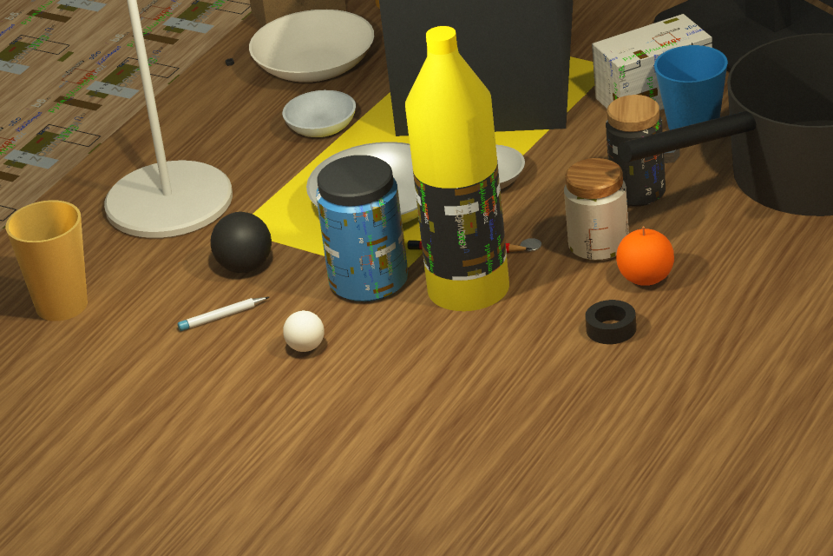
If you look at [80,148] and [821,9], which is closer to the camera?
[821,9]

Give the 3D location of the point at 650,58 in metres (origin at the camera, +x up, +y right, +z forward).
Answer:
(0.252, 0.269, 2.960)

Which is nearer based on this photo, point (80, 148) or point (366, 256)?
point (366, 256)

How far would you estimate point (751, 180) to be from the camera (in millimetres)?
2818

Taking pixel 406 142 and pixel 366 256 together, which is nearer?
pixel 366 256

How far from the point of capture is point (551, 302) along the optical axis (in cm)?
271.0

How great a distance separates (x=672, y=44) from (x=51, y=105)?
7.351 ft

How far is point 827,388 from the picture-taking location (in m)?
2.54

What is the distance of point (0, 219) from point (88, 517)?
223.3cm

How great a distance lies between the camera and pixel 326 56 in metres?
3.18

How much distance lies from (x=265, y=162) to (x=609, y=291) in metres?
0.49

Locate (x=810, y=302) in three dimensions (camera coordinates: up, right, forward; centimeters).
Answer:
(-2.6, 40.8, 266.4)

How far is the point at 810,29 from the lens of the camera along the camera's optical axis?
3101 millimetres

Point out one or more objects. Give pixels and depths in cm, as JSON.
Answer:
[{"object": "cup", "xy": [50, 257], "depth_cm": 271.6}]

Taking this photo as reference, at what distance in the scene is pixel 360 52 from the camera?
3158 millimetres

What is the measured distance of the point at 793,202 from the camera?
2.79 m

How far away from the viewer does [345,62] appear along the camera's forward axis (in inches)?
121.90

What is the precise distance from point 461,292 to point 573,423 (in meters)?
0.23
